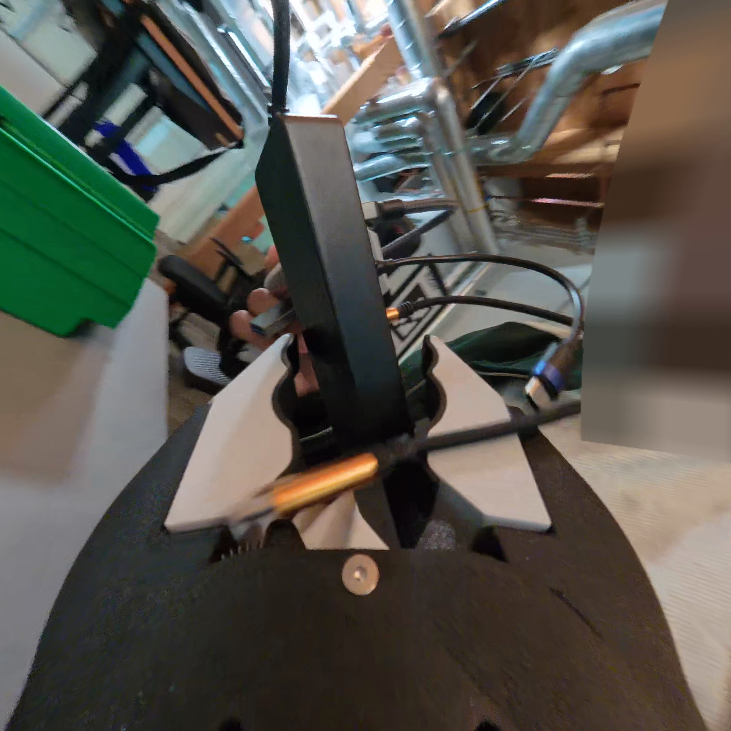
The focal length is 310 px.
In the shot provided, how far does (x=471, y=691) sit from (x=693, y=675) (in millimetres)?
194

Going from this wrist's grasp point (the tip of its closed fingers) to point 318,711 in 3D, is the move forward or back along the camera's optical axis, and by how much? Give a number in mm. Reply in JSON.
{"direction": "back", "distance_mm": 115}

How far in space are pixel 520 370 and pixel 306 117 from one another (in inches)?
11.32

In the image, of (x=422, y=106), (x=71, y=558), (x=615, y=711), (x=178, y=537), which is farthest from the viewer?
(x=422, y=106)

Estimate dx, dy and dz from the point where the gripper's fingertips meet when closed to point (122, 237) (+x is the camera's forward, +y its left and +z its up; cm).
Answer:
(6.3, 17.1, 7.5)

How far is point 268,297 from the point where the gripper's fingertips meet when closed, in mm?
88

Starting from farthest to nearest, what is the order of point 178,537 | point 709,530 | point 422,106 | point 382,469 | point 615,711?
1. point 422,106
2. point 709,530
3. point 382,469
4. point 178,537
5. point 615,711

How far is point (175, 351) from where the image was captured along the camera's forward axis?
1.97 meters

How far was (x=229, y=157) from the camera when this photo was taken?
4.60 meters

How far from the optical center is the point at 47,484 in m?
0.15

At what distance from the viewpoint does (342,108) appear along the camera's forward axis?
97.16 inches

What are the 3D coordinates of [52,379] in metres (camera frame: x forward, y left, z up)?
(0.198, 0.202, -0.009)

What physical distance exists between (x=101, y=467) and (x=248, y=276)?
168.6 cm

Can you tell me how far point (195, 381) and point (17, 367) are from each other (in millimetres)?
125

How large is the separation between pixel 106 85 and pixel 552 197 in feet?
10.84

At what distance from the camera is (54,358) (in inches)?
8.39

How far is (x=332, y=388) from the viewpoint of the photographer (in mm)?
124

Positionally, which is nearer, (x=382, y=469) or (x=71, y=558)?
(x=382, y=469)

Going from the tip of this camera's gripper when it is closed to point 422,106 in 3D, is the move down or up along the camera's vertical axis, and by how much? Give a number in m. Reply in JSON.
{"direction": "up", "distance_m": 1.834}

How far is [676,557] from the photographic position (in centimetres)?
16.5

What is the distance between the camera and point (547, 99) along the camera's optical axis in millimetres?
1789

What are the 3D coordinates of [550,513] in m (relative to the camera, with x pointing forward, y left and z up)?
(0.063, -0.038, -0.031)

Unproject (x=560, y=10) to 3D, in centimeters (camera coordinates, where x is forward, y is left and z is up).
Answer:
(206.4, -131.3, 238.6)

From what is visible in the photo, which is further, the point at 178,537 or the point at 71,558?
the point at 71,558

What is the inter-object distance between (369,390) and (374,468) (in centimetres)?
3.4

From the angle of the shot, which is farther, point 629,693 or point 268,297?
point 268,297

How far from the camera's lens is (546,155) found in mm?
2557
